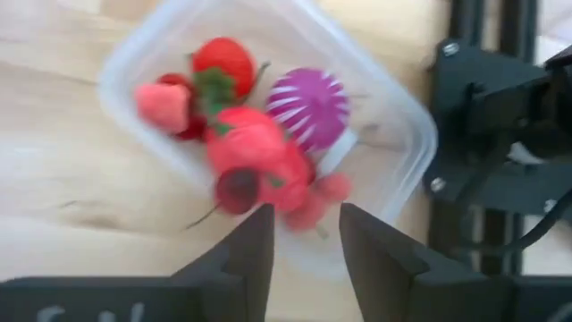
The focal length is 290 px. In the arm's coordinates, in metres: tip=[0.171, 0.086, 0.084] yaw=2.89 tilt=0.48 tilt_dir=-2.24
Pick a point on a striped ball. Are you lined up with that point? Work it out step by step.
Striped ball: at (308, 102)
Going straight down, the gripper lands at: (282, 203)
Error right in the image ~ 0.017 m
Error up in the image ~ 0.060 m
Image right, in the arm's axes = (cos(yaw), sin(yaw)) = (cos(2.89), sin(2.89)) = (-0.969, 0.249)
Image up, in the arm's axes = (-sin(yaw), cos(yaw)) = (-0.249, -0.969)
Move = error right * image right + error up * image up = 0.017 * (-0.969, 0.249) + 0.060 * (-0.249, -0.969) = (-0.031, -0.054) m
Goal = tip + move = (0.171, 0.086) + (-0.031, -0.054) = (0.140, 0.032) m
Length of the move = sqrt((-0.031)**2 + (-0.054)**2) = 0.062 m
Lined up (within 0.02 m)? 0.062 >= 0.02, so no
